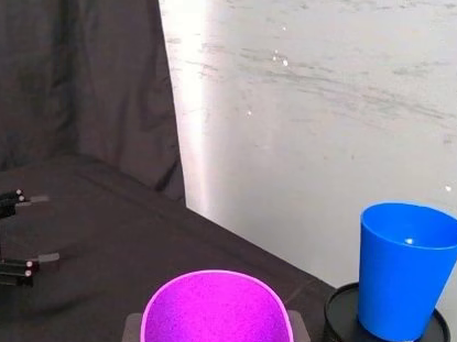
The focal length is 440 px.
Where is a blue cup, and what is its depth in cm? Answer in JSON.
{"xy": [419, 260], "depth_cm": 25.8}
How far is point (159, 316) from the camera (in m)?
0.16
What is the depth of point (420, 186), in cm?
66.0
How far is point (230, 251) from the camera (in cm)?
57.4
